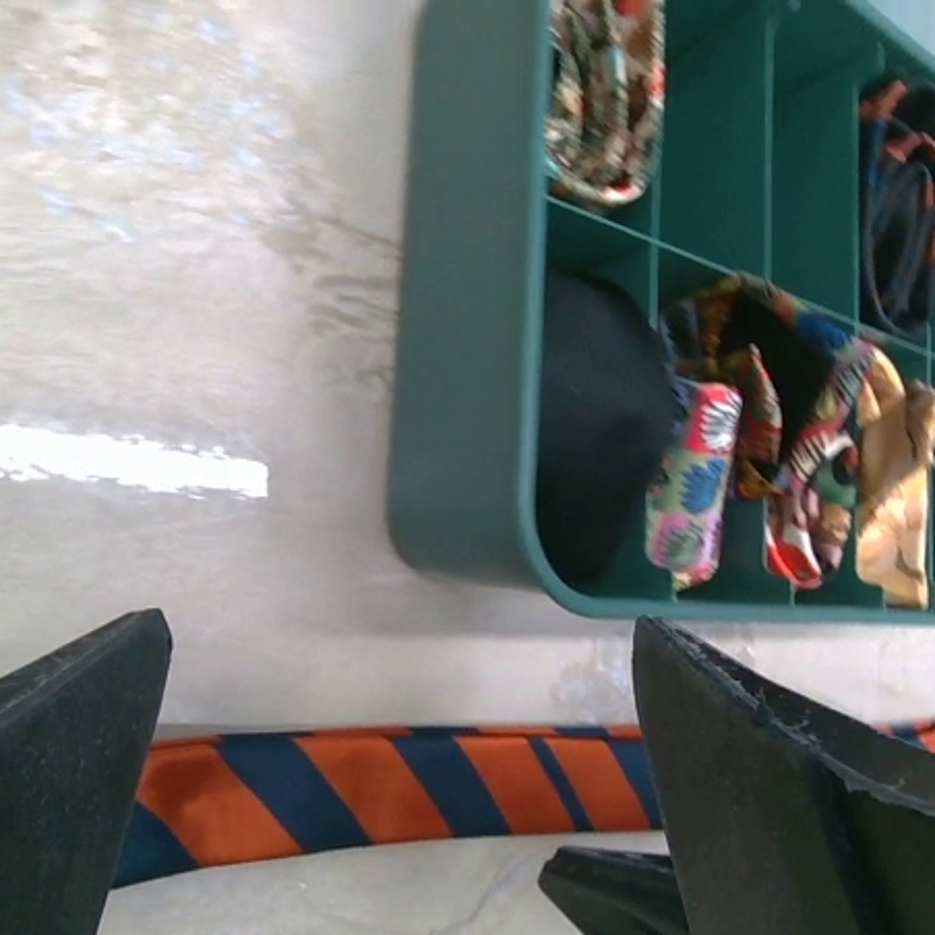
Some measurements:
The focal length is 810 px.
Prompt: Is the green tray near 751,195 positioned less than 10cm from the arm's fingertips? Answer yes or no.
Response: No.

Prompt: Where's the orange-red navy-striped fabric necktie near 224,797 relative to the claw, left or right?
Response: Left.

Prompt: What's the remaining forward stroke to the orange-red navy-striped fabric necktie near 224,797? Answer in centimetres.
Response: ~0.8cm.

